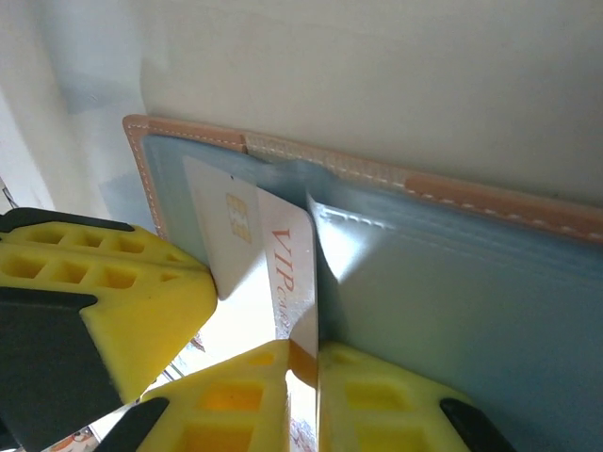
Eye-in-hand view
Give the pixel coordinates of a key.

I can't find the key in this picture.

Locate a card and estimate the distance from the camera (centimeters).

222,235, 10.1cm

